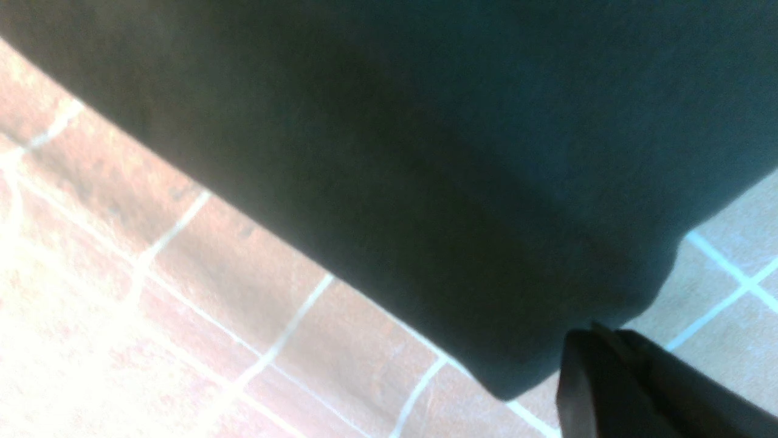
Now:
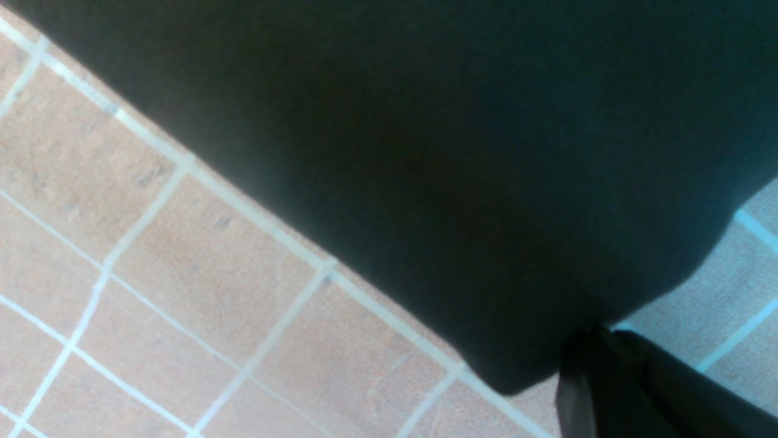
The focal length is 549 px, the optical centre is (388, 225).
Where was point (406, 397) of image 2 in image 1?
[403, 379]
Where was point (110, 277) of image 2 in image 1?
[147, 271]
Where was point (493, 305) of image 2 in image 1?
[478, 306]
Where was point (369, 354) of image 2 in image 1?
[372, 343]
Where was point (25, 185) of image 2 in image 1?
[72, 196]
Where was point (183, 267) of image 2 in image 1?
[211, 268]
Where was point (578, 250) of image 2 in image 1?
[550, 263]
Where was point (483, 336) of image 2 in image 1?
[469, 332]
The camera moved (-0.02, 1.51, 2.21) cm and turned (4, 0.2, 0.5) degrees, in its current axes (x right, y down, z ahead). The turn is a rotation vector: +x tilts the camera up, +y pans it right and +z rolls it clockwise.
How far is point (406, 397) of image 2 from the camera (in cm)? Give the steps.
Match in image 1: (403, 379)
Lens distortion: small
With the camera's turn undone = (403, 379) rotated by (-4, -0.2, -0.5) degrees = (403, 421)
Parallax in y = 421 − 397 = 24 px
Pixels from centre = 421 − 225 = 196 px
Depth = (focal length × move down − pixels from centre × move ahead) ÷ parallax = (549 × 1.51 − 196 × 2.21) ÷ 24 = (828.99 − 433.16) ÷ 24 = 395.83 ÷ 24 = 16.5 cm
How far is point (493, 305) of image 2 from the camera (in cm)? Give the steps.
Match in image 1: (478, 306)
Lens distortion: small
With the camera's turn undone = (478, 306) rotated by (-4, -0.2, -0.5) degrees = (478, 345)
Parallax in y = 345 − 305 = 40 px
Pixels from centre = 345 − 225 = 120 px
Depth = (focal length × move down − pixels from centre × move ahead) ÷ parallax = (549 × 1.51 − 120 × 2.21) ÷ 40 = (828.99 − 265.2) ÷ 40 = 563.79 ÷ 40 = 14.1 cm
